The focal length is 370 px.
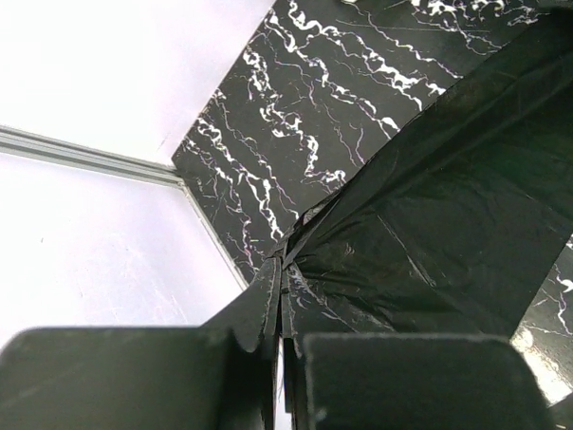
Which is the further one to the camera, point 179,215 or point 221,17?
point 179,215

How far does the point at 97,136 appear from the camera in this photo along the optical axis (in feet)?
2.172

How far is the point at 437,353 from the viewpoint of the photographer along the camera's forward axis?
0.033 metres

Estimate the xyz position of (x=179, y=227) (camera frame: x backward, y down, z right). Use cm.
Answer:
(-70.5, 2.4, -20.4)

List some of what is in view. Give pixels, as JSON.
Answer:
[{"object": "film", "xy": [454, 197]}]

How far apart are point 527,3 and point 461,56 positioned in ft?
0.273

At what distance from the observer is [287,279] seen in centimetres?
11.7

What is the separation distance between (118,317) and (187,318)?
0.348ft

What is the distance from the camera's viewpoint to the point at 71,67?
1.825 ft

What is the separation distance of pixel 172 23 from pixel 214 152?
0.229m

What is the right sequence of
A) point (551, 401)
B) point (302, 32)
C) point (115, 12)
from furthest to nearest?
point (302, 32) → point (115, 12) → point (551, 401)

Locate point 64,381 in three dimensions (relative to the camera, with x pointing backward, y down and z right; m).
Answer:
(-0.031, 0.014, -0.019)

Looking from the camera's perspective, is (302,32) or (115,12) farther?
(302,32)

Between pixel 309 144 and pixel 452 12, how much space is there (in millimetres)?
259

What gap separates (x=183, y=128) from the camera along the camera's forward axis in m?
0.761

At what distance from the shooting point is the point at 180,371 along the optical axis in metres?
0.031

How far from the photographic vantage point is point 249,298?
0.326ft

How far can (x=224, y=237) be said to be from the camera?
2.224 ft
